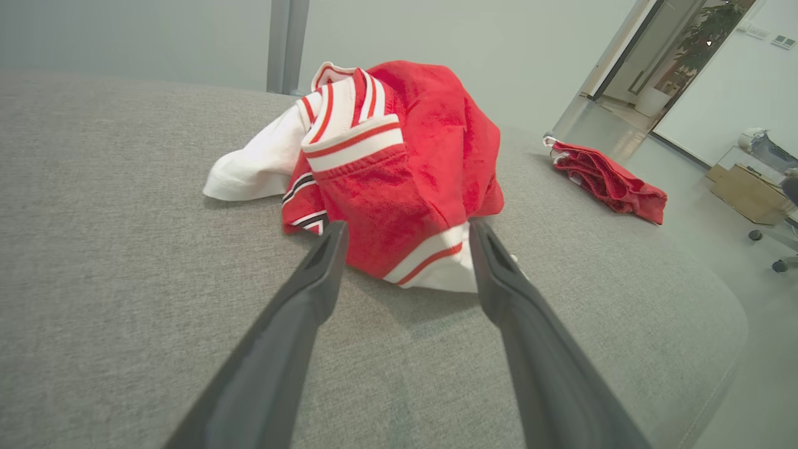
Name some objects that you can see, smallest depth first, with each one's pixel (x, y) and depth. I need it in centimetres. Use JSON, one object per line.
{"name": "red and white jacket", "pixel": [399, 152], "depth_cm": 15.7}
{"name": "folded red cloth", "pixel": [596, 173], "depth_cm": 41.8}
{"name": "green potted plant", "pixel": [703, 38], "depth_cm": 323.4}

